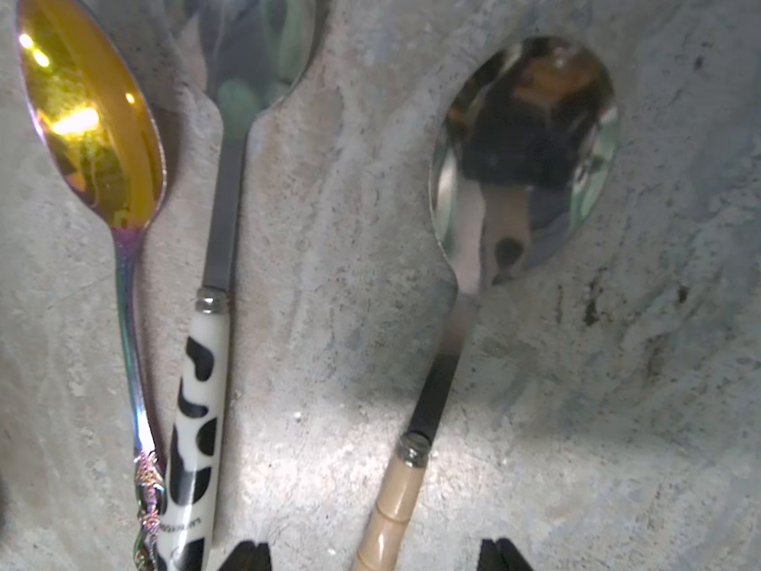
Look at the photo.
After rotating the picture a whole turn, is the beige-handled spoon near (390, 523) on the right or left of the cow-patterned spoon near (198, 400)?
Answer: right
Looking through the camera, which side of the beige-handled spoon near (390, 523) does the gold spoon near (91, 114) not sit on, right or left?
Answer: right
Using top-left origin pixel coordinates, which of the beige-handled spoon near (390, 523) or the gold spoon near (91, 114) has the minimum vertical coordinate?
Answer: the gold spoon
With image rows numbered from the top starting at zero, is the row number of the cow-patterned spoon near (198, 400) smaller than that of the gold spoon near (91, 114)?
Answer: no
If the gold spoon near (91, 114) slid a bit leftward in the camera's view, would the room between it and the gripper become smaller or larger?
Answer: larger
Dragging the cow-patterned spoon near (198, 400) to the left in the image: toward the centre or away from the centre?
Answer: away from the centre
